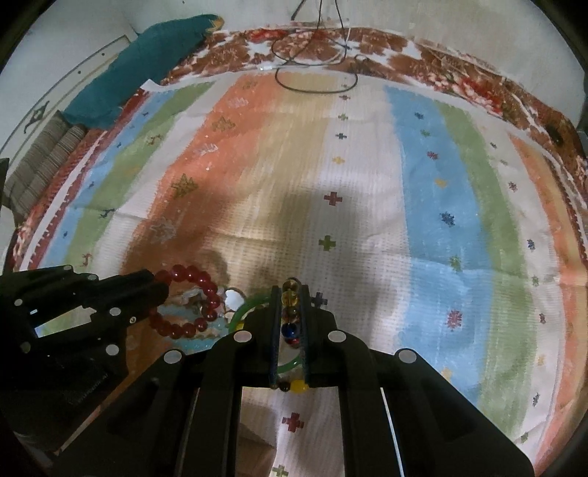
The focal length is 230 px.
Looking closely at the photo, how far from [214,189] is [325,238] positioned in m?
0.148

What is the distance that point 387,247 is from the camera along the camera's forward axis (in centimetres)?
21.0

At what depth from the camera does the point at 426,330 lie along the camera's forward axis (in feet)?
0.559

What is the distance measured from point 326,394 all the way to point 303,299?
0.378 ft

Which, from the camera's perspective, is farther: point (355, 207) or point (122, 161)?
point (122, 161)

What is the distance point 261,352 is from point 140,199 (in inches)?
11.62

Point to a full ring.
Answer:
(191, 303)

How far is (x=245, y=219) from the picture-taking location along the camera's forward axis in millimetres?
239

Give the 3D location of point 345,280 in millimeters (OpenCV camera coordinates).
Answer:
(48, 37, 201)

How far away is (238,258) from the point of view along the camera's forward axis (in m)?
0.219

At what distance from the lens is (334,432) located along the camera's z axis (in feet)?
0.448

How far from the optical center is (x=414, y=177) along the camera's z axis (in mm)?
252

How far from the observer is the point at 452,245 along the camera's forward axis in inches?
8.07

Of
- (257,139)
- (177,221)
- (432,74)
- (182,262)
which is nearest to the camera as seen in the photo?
(182,262)

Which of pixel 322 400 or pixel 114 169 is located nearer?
pixel 322 400

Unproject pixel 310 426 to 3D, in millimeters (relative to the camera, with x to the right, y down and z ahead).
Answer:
(15, 157, 142)

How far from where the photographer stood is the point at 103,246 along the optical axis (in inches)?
9.17

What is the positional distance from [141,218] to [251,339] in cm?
26.0
